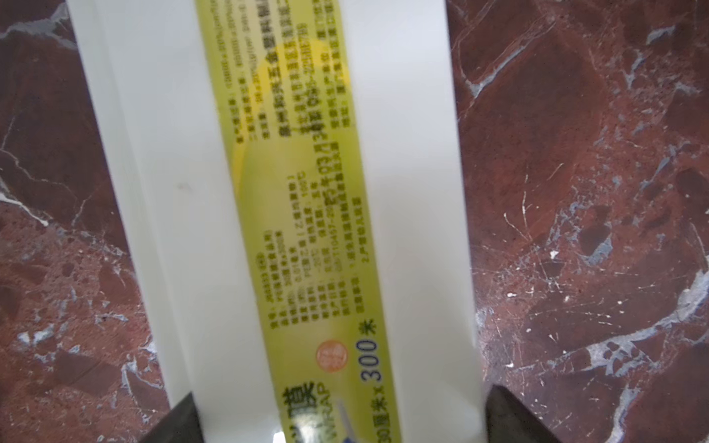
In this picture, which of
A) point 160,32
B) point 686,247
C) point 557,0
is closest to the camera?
point 160,32

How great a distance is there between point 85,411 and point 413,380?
7.64 inches

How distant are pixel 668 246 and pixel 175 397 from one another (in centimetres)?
23.8

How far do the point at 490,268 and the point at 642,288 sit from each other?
0.085 metres

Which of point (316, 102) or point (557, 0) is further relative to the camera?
point (557, 0)

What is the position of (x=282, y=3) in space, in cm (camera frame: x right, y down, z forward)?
(-1.5, -4.3, 7.0)

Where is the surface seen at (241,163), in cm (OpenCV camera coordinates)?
(-2.5, -1.2, 7.5)

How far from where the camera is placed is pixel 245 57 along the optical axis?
2.81 inches

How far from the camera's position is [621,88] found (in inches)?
6.64

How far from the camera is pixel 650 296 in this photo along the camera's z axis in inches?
7.38

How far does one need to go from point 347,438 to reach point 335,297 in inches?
1.41

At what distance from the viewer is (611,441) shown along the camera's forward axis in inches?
7.91

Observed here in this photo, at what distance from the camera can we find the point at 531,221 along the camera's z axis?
17.7 cm

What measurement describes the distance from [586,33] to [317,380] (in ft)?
0.622

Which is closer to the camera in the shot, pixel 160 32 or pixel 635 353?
pixel 160 32

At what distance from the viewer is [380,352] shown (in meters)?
0.084

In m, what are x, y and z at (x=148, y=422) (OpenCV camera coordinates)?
(-0.112, 0.102, 0.182)

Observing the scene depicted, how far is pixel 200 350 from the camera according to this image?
82 mm

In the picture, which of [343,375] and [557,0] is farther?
[557,0]

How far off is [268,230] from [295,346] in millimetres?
28

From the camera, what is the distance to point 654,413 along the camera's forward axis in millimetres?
199

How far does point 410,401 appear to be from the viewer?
0.283 ft

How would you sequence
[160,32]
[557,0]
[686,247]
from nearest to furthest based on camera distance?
[160,32] < [557,0] < [686,247]
